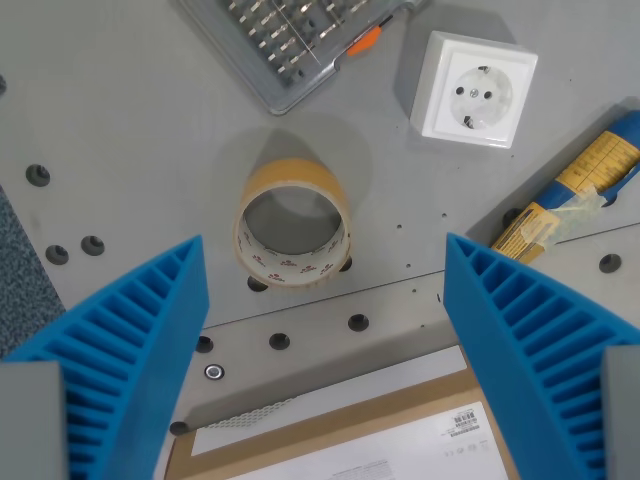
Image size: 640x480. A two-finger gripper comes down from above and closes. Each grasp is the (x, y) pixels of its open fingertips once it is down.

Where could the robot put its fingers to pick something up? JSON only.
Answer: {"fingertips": [[324, 223], [362, 225]]}

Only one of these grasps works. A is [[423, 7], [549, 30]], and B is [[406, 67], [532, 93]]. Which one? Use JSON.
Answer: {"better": "B", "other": "slips"}

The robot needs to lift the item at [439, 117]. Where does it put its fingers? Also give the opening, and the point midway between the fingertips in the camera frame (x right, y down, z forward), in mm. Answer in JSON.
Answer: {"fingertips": [[456, 20], [478, 148]], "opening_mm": 89, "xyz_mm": [98, -108, 413]}

